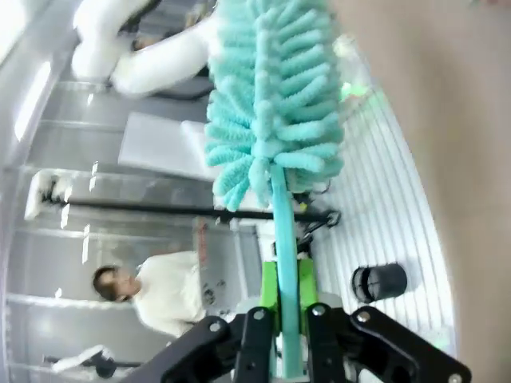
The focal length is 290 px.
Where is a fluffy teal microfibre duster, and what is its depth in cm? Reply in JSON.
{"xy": [274, 116], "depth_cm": 14.6}
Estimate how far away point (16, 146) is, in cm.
212.9
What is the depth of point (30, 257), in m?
1.91
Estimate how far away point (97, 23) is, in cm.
53.8
